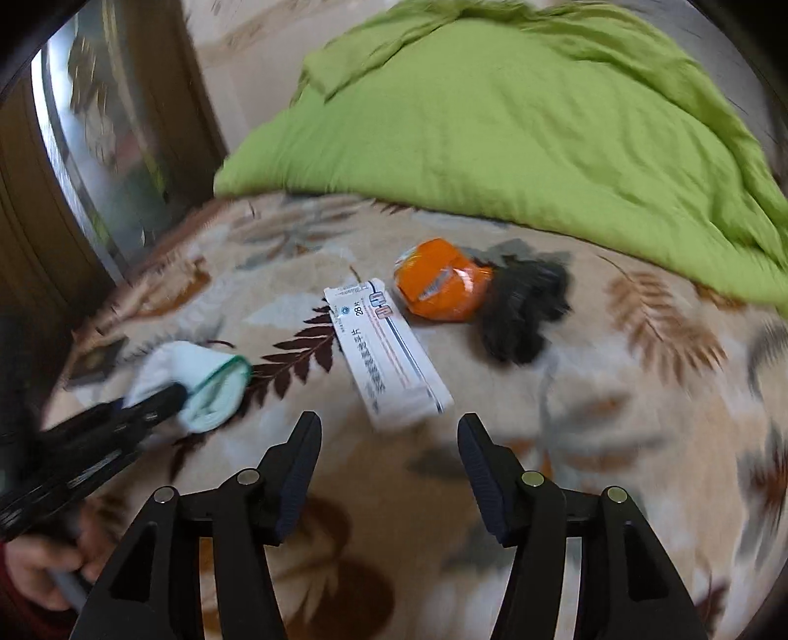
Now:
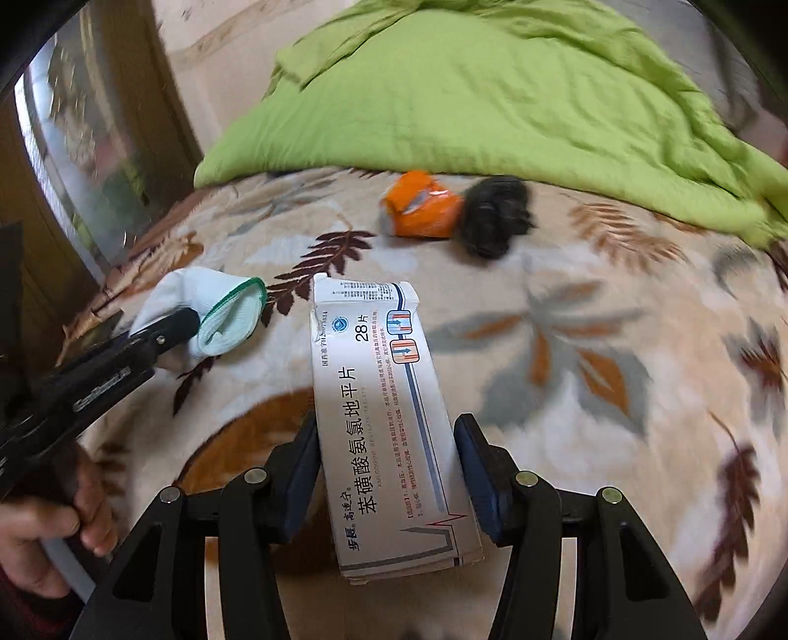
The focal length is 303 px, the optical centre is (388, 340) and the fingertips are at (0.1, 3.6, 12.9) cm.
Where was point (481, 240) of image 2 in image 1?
[504, 345]
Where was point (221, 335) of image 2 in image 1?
[207, 412]
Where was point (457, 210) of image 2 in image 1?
[483, 291]
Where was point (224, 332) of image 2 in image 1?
[211, 408]
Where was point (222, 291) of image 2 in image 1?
[209, 368]
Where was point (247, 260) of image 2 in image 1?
[247, 318]
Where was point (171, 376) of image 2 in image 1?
[167, 441]
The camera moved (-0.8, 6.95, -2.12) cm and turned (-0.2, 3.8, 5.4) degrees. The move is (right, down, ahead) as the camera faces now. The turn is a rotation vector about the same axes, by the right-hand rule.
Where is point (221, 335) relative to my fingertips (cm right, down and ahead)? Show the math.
Match in image 1: (207, 412)
Lens distortion: too large to triangulate
Depth ≈ 16.4 cm
Right of the camera ≈ -10.2 cm
Down from the camera ≈ -0.3 cm
From the fingertips = (right, down, depth) − fingertips = (-10.2, -0.3, 16.4) − (0.1, 3.6, 12.9) = (-10.3, -3.9, 3.5) cm
If I closed now, would that point be between the fingertips? no
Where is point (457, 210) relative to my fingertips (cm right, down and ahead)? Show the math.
Match in image 1: (483, 291)
Lens distortion: too large to triangulate
Depth ≈ 23.7 cm
Right of the camera ≈ 5.9 cm
Down from the camera ≈ -11.0 cm
From the fingertips = (right, down, depth) − fingertips = (5.9, -11.0, 23.7) − (0.1, 3.6, 12.9) = (5.8, -14.6, 10.8) cm
If I closed now, would that point be between the fingertips? no
